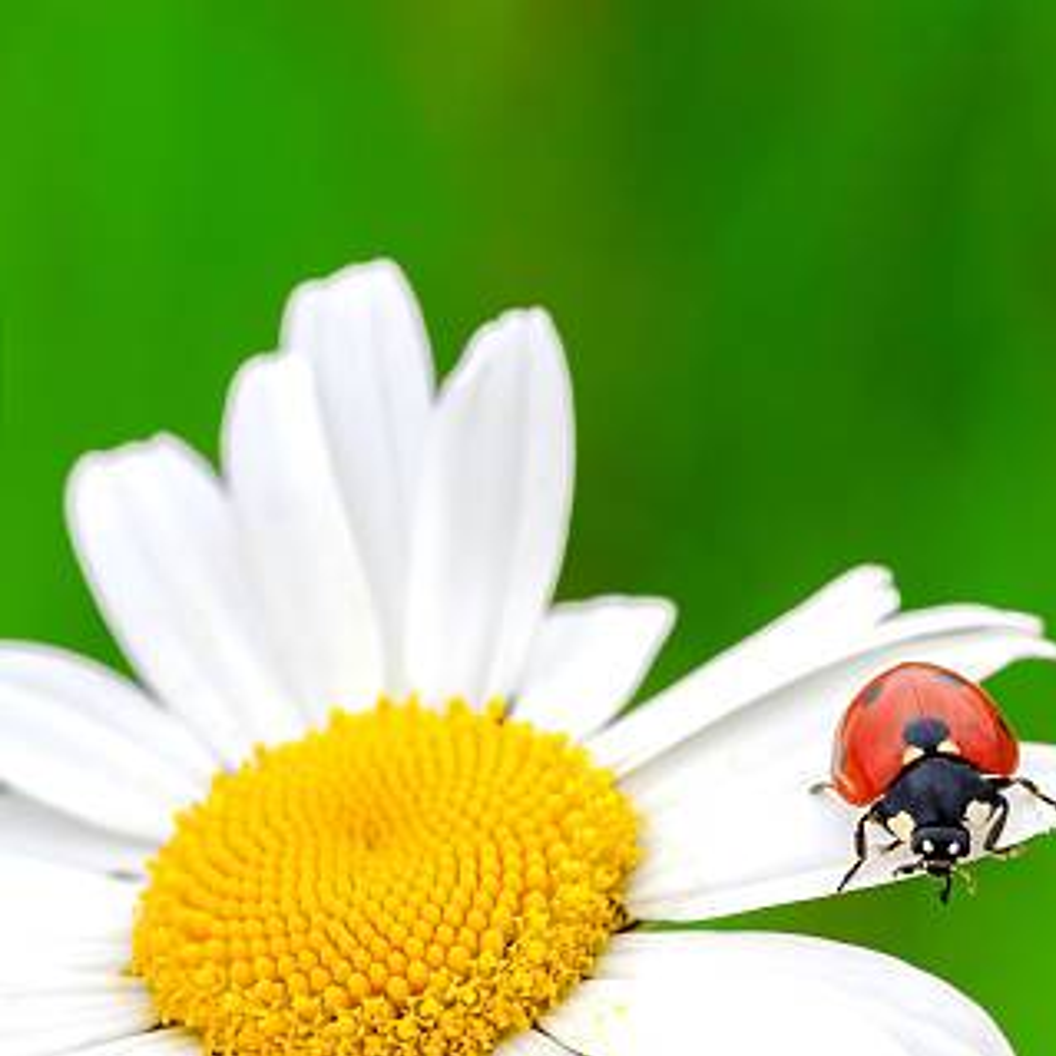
Could you estimate how far the yellow pollen disc located at column 385, row 895 is from the camera in millimetres? Answer in a sentence.
Answer: Its depth is about 106 mm.
How far away does the white petal located at column 819, row 835 sit from the point where this was shot in millimetres? Tell me briefly.
Answer: 107 mm.
Would you say the beetle on petal located at column 928, row 769 or the spot at column 610, row 4 is farther from the camera? Answer in a sentence.
Answer: The spot at column 610, row 4 is further.
At what distance from the camera does the spot at column 779, row 428 appear in millimetres? Tell me briefly.
Answer: Somewhere near 146 mm.
How far from the camera would you say the spot at column 620, row 388 is in millimetres? Tell me briefly.
Answer: About 149 mm.
What's the camera depth reading for the spot at column 375, row 200 in millimetres? Tell me briefly.
Answer: 152 mm, roughly.
